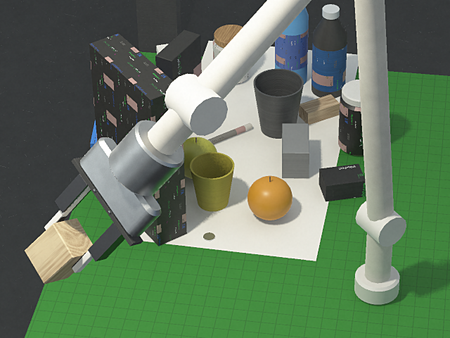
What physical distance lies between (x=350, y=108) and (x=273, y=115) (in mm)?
144

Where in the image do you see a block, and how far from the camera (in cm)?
(58, 250), 188.6 cm

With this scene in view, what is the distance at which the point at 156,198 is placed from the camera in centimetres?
236.9

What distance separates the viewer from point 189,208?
2.51 m

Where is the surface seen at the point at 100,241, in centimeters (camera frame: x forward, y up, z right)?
(186.4, -9.0, -15.4)

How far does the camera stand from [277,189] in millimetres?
2440

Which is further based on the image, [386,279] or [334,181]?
[334,181]

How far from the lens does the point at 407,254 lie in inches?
94.78

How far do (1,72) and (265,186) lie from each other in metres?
1.94

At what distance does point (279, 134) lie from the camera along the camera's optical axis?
8.686ft

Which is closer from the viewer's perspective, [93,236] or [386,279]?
[386,279]

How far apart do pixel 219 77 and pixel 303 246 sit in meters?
0.71

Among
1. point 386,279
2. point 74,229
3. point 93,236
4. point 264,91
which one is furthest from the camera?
point 264,91

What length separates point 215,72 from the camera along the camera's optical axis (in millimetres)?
1769

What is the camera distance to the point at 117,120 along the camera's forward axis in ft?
7.84

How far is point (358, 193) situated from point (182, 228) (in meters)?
0.31

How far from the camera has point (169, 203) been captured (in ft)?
7.85

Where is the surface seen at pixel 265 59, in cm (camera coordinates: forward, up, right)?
(285.2, 20.7, 7.7)
